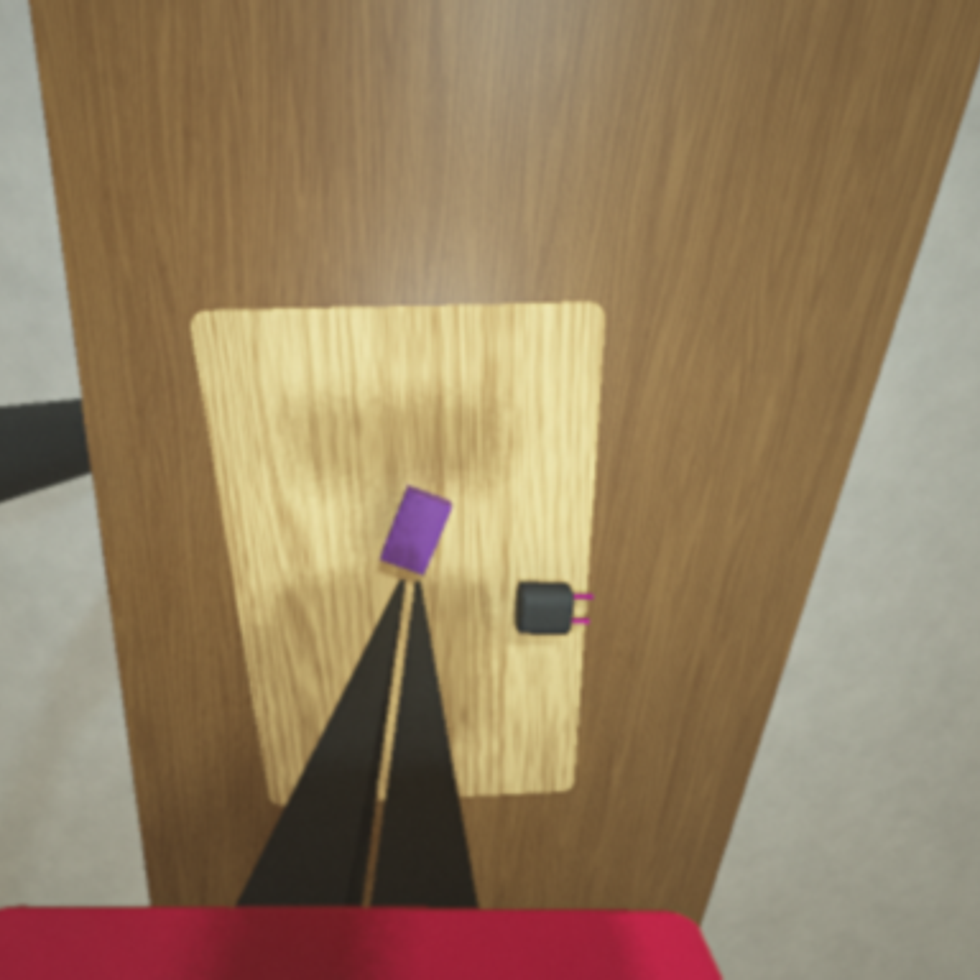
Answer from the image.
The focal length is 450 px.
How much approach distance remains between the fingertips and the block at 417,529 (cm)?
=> 11 cm
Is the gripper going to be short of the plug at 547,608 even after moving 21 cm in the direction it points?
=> no
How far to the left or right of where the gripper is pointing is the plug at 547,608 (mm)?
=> 82 mm to the right
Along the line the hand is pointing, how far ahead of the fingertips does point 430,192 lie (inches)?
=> 5 in
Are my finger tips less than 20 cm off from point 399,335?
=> yes
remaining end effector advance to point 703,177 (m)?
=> 0.13 m
